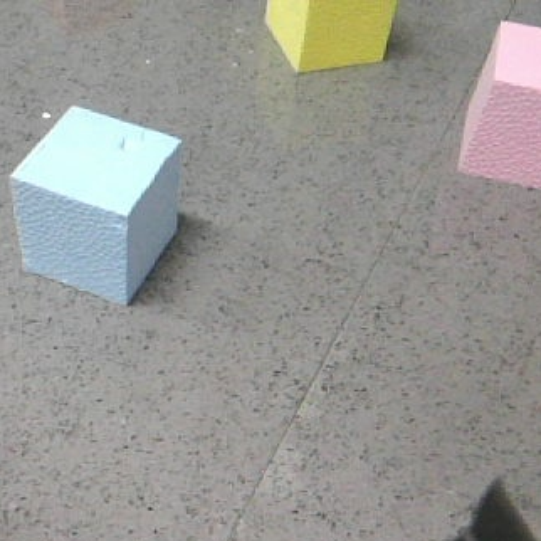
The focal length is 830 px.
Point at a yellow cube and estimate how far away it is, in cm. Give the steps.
Location: (321, 34)
Endpoints: (274, 36), (388, 36)
Size in pixels = 388 - 274 = 114 px
True size ≈ 7.2 cm
Depth = focal length · true size / size in pixels = 830 · 7.2 / 114 = 52.4 cm
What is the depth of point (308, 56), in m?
0.525
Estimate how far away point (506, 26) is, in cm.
46.2
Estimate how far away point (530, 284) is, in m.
0.424
